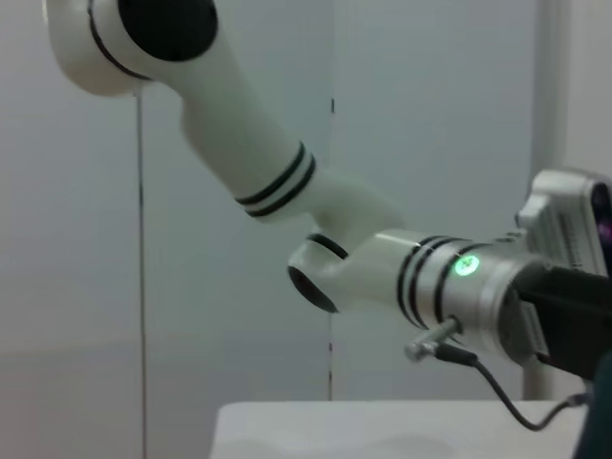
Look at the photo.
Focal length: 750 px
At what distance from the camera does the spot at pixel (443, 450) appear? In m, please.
Approximately 0.641m.
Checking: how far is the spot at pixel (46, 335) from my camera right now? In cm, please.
Approximately 156.8cm.
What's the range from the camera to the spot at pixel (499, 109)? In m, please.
Approximately 1.396m.
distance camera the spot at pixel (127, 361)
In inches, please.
Approximately 62.1in.
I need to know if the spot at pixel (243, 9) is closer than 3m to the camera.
Yes.
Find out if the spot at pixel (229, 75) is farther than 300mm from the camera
Yes.
